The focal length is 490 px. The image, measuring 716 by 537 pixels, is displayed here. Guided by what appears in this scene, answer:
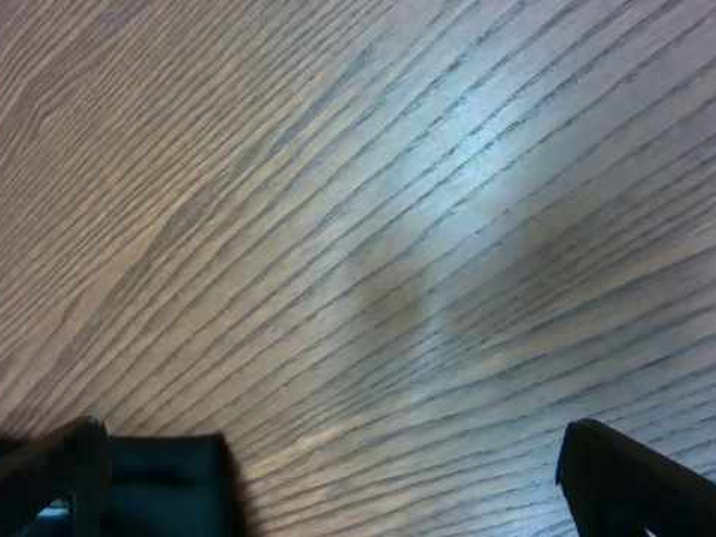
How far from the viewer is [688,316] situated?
16.6 centimetres

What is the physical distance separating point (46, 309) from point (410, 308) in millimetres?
200

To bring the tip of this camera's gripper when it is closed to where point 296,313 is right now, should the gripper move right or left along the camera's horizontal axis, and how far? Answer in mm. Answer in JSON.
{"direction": "left", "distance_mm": 22}

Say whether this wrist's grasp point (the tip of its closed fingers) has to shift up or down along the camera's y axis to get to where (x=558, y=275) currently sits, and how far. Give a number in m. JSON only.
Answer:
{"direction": "up", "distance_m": 0.032}

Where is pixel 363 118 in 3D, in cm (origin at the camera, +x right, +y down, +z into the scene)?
(0.2, -5.8, 18.9)

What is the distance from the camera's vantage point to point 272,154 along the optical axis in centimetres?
20.2

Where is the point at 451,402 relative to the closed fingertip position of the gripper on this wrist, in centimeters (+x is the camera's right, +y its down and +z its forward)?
(4.2, 1.9, 10.0)

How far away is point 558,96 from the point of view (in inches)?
6.59

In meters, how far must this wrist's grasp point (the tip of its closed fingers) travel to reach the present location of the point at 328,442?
0.128

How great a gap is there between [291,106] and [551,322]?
131 mm

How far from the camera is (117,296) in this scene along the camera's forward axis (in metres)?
0.239

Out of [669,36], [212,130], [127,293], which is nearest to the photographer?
[669,36]

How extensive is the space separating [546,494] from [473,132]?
0.461 feet

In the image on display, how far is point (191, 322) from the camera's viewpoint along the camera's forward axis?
22.7 centimetres

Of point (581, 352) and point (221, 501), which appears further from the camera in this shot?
point (221, 501)

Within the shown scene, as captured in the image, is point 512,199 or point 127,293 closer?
point 512,199

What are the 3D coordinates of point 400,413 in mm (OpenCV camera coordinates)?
(17, 60, 202)

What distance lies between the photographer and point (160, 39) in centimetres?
21.0

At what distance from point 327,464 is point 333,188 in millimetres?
122

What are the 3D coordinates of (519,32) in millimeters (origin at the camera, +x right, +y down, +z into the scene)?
(55, -81, 168)

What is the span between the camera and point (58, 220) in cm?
24.3

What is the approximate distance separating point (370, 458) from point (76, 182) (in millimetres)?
195

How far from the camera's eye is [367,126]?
0.188 meters

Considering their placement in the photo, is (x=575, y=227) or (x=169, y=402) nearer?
(x=575, y=227)

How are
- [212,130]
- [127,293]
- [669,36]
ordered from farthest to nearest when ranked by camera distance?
1. [127,293]
2. [212,130]
3. [669,36]

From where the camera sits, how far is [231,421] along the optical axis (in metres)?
0.229

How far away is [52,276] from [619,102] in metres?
0.271
